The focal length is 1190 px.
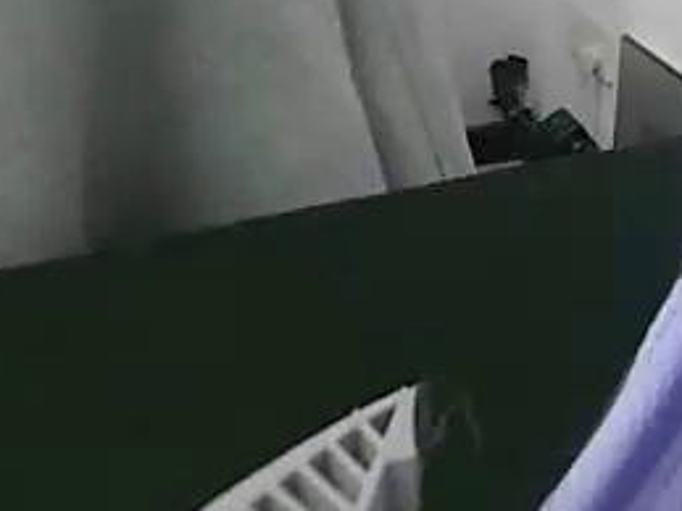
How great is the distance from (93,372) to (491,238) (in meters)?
0.157

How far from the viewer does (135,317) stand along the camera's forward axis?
1.533 feet

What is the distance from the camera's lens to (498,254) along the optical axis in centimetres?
47.3

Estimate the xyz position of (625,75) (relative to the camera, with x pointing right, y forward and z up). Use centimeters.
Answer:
(43.7, 180.1, 27.5)

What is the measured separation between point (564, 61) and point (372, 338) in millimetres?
1539

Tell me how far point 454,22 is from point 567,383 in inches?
60.08

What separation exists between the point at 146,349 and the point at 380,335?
0.276ft

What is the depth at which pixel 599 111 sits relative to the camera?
1.892 metres

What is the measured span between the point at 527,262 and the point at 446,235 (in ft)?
0.122

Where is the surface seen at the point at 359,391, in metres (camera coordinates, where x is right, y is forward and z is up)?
(0.007, 0.419, -0.046)

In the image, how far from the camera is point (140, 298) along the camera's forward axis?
18.69 inches

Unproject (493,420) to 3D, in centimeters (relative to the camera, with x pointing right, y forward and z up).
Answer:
(5.0, 40.1, -5.4)

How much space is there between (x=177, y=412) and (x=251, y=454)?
0.115ft

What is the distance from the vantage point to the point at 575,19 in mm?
1867

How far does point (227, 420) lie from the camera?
418 mm

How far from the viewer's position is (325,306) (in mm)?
458

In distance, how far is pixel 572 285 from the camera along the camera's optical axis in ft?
1.484

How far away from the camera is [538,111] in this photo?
6.444 feet
